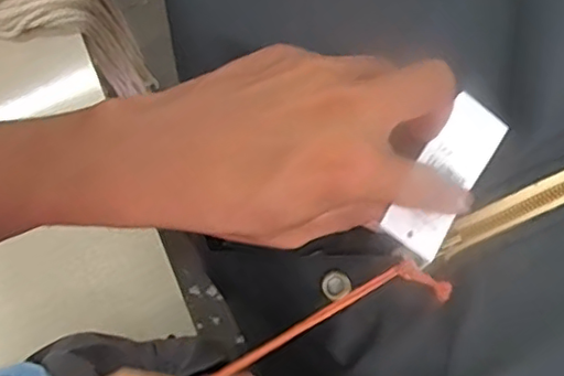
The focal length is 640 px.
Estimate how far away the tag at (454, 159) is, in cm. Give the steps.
Edges: (485, 107), (403, 245)
Physical size ≈ 8.1 cm
Size in pixels = √((485 - 403)² + (245 - 107)²) = 161 px
Distance = focal length · physical size / size in pixels = 640 · 8.1 / 161 = 32.2 cm
